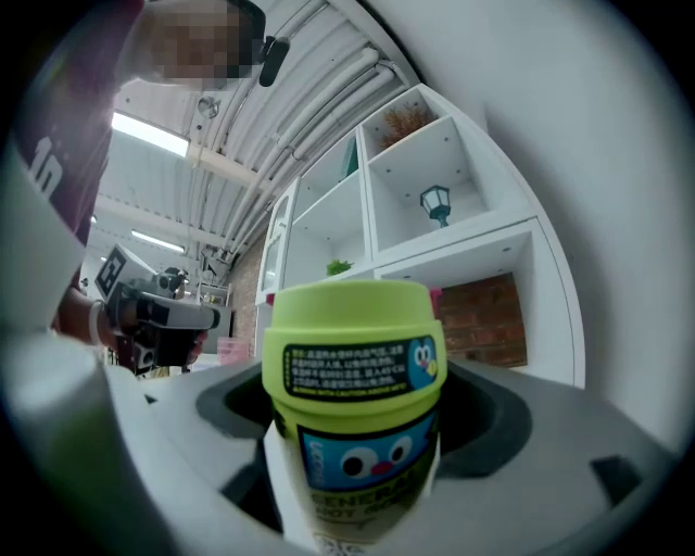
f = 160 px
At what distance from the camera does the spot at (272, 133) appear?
Its depth is about 49.9 in.
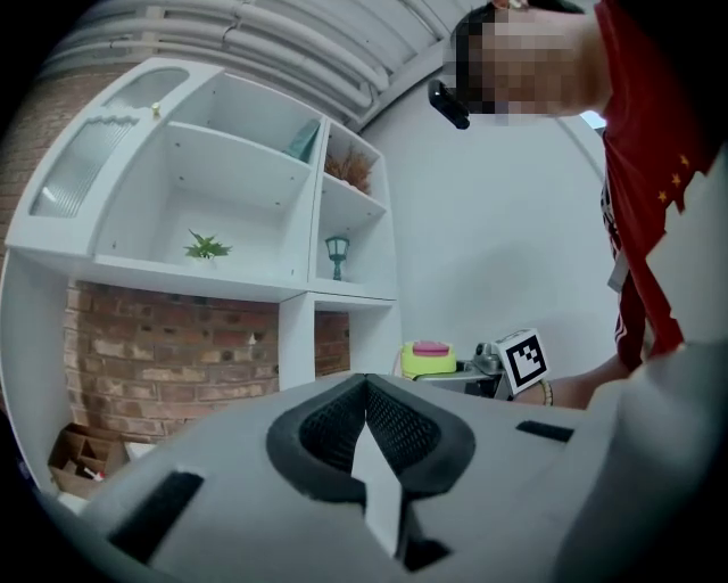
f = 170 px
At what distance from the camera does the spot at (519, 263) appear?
Its depth is about 16.9 in.
